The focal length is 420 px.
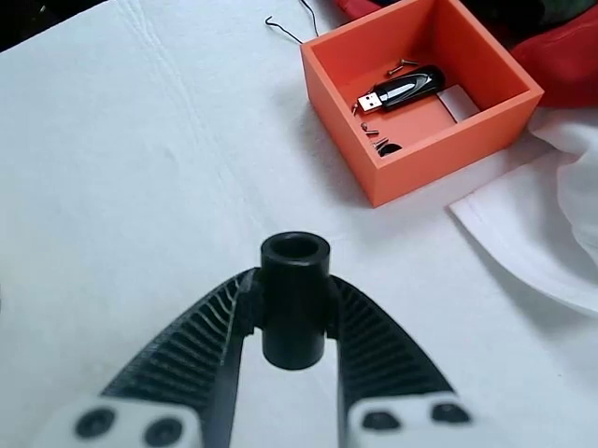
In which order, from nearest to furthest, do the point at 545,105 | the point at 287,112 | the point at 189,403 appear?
the point at 189,403 < the point at 545,105 < the point at 287,112

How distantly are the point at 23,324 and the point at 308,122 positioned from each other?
226 millimetres

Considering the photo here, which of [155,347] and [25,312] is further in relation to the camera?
[25,312]

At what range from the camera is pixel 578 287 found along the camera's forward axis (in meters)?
0.226

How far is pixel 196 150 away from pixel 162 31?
0.413 ft

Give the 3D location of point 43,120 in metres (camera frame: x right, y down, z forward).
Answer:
(-0.205, -0.080, 0.328)

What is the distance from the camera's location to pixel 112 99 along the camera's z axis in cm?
32.7

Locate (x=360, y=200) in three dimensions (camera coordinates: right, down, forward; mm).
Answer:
(33, -15, 268)

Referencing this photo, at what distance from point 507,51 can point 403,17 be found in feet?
0.229

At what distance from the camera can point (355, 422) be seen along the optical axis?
75 mm

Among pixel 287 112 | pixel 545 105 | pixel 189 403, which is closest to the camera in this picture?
pixel 189 403

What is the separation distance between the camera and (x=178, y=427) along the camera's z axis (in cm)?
7.3

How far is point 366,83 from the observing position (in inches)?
11.73

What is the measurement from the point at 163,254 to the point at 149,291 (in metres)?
0.025

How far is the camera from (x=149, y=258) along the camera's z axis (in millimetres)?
270

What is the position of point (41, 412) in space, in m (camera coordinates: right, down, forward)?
(-0.153, 0.108, 0.241)

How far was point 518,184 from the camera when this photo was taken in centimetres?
25.7

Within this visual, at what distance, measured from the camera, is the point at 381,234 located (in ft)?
0.844

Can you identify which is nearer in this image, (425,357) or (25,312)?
(425,357)

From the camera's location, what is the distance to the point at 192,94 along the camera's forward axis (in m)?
0.320

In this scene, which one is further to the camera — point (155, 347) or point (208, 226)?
point (208, 226)

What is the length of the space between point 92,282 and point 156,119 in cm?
12.6

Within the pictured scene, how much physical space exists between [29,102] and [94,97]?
0.057 metres
